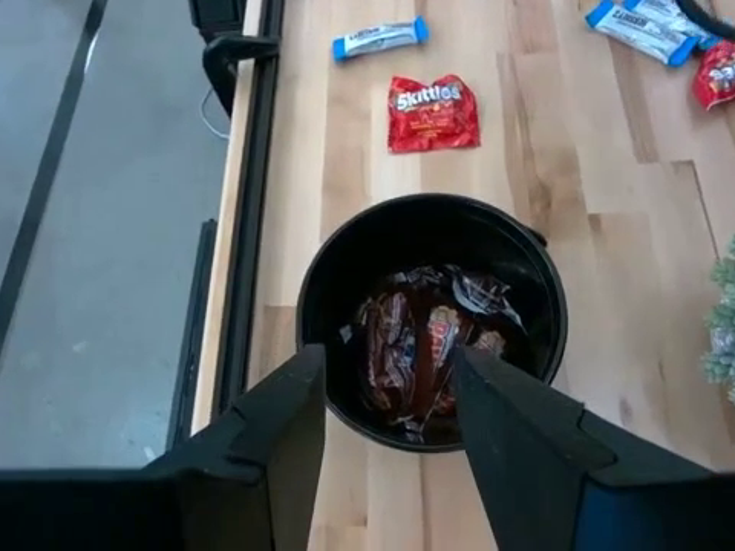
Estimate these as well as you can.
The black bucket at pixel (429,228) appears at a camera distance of 31.8 centimetres.
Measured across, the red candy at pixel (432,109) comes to 7.6 centimetres.
